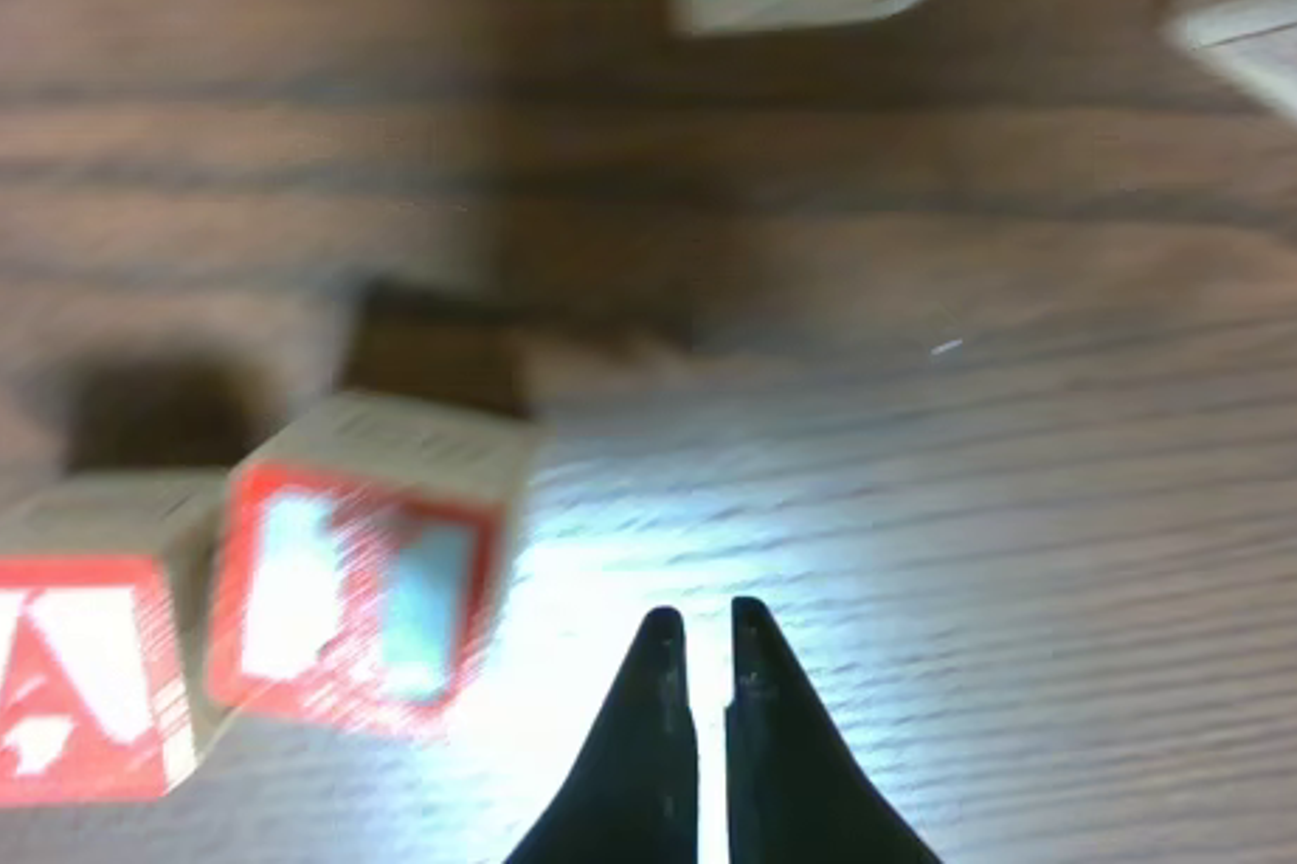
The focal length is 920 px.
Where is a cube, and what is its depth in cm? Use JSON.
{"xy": [46, 614], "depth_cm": 10.0}
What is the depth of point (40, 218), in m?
0.122
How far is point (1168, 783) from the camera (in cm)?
14.2
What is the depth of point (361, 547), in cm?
10.1
